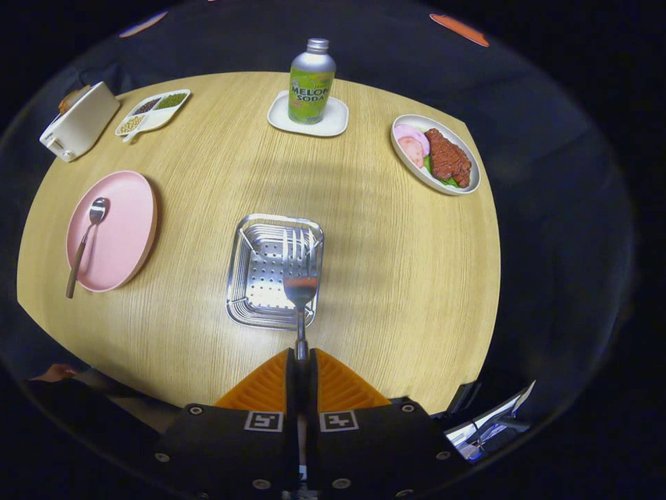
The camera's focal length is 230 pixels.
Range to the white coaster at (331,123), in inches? Estimated at 12.8 in.
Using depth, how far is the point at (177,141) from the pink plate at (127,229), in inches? The distance is about 7.5 in.
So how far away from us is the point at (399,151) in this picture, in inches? 12.3 in or so.
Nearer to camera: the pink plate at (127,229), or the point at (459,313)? Looks like the pink plate at (127,229).
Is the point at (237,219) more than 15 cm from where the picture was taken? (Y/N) Y
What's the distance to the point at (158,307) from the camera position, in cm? Around 22.6 cm.
